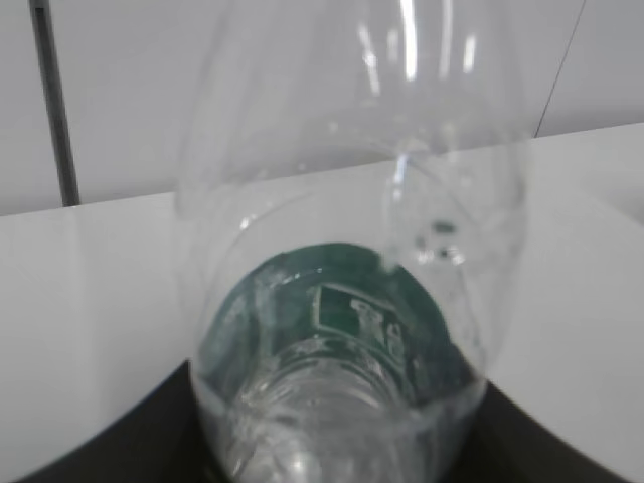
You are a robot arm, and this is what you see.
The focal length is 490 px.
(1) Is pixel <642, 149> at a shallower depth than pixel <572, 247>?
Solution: no
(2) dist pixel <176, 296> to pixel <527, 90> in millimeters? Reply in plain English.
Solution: Best guess: 360 millimeters.
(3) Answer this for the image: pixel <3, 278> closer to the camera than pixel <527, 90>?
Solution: yes
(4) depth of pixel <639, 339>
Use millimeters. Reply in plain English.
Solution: Maybe 233 millimeters.
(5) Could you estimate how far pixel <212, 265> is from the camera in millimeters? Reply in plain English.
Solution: Around 245 millimeters.
